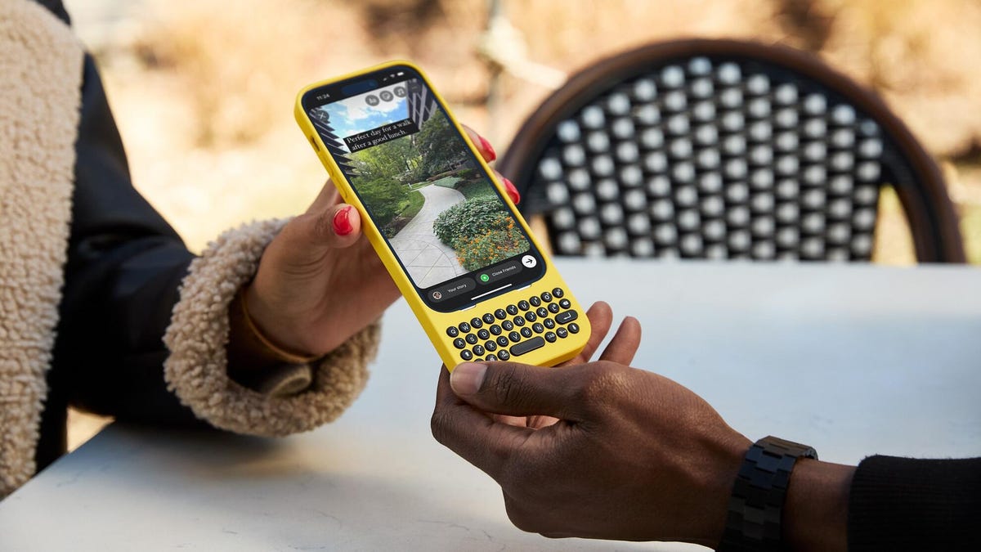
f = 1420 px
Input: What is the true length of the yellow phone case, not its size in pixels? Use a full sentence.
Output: At full length, the yellow phone case measures close to 0.181 m.
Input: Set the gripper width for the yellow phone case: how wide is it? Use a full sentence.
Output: To fit around the yellow phone case, the fingers should spread 0.070 m.
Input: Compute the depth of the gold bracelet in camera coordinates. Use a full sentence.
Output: The gold bracelet appears at a camera distance of 0.756 m.
